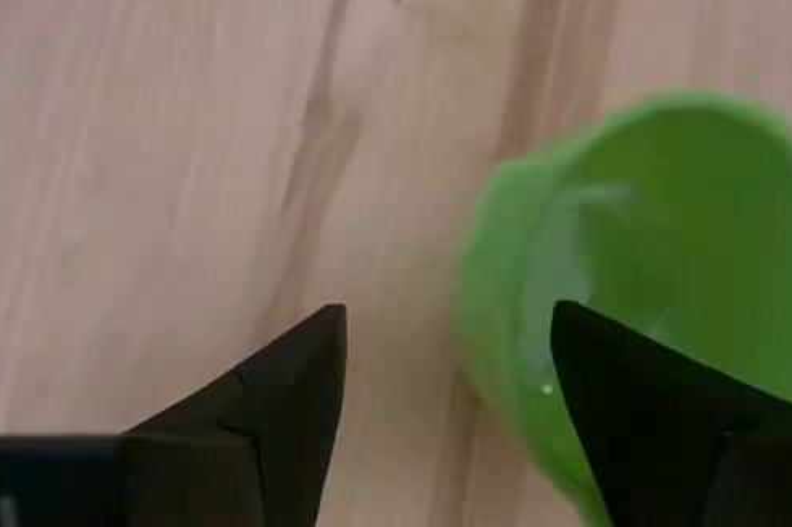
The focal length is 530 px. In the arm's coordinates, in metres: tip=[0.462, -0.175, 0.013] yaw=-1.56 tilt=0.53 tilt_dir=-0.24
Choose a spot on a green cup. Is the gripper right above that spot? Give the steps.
Green cup: pixel (673, 220)
Going straight down, the gripper lands at: (438, 332)
Gap right in the picture ≈ 0.052 m
Gap up in the picture ≈ 0.025 m
Picture right, in the arm's axes = (cos(yaw), sin(yaw)) = (cos(-1.56), sin(-1.56)) = (0.011, -1.000)
Picture up, in the arm's axes = (-sin(yaw), cos(yaw)) = (1.000, 0.011)
Move = gap right × picture right + gap up × picture up = 0.052 × (0.011, -1.000) + 0.025 × (1.000, 0.011) = (0.026, -0.052) m
New position = tip + move = (0.462, -0.175) + (0.026, -0.052) = (0.488, -0.227) m
Distance to move = √(0.026² + (-0.052)²) = 0.058 m
Lined up (within 0.02 m)? 0.058 ≥ 0.02, so no
